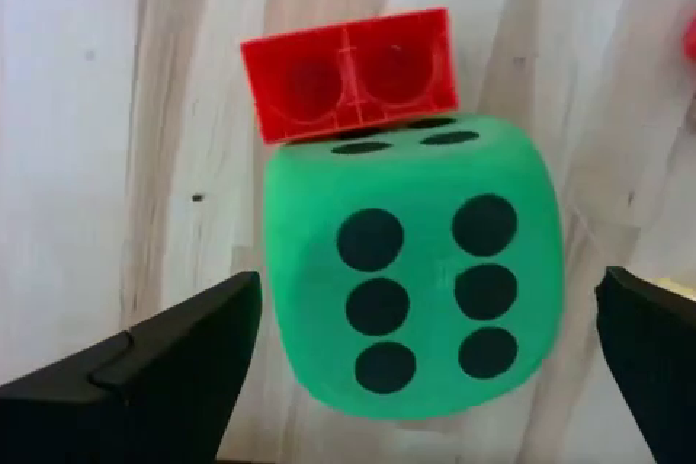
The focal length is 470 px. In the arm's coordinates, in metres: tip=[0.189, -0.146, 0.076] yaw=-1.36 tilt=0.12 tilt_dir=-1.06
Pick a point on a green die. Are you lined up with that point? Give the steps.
Green die: pixel (409, 278)
Going straight down, the gripper lands at: (426, 288)
Error right in the image ~ -0.004 m
Error up in the image ~ 0.003 m
Image right, in the arm's axes = (cos(yaw), sin(yaw)) = (cos(-1.36), sin(-1.36)) = (0.209, -0.978)
Image up, in the arm's axes = (-sin(yaw), cos(yaw)) = (0.978, 0.209)
Move = error right * image right + error up * image up = -0.004 * (0.209, -0.978) + 0.003 * (0.978, 0.209) = (0.002, 0.005) m
Target = tip + move = (0.189, -0.146) + (0.002, 0.005) = (0.191, -0.141) m
Length of the move = sqrt(0.002**2 + 0.005**2) = 0.005 m
Lined up (within 0.02 m)? 0.005 < 0.02, so yes
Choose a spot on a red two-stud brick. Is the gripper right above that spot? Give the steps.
Red two-stud brick: pixel (348, 72)
Going straight down, the gripper lands at: (426, 288)
Error right in the image ~ -0.015 m
Error up in the image ~ 0.047 m
Image right, in the arm's axes = (cos(yaw), sin(yaw)) = (cos(-1.36), sin(-1.36)) = (0.209, -0.978)
Image up, in the arm's axes = (-sin(yaw), cos(yaw)) = (0.978, 0.209)
Move = error right * image right + error up * image up = -0.015 * (0.209, -0.978) + 0.047 * (0.978, 0.209) = (0.043, 0.024) m
Target = tip + move = (0.189, -0.146) + (0.043, 0.024) = (0.232, -0.122) m
Length of the move = sqrt(0.043**2 + 0.024**2) = 0.049 m
Lined up (within 0.02 m)? 0.049 >= 0.02, so no
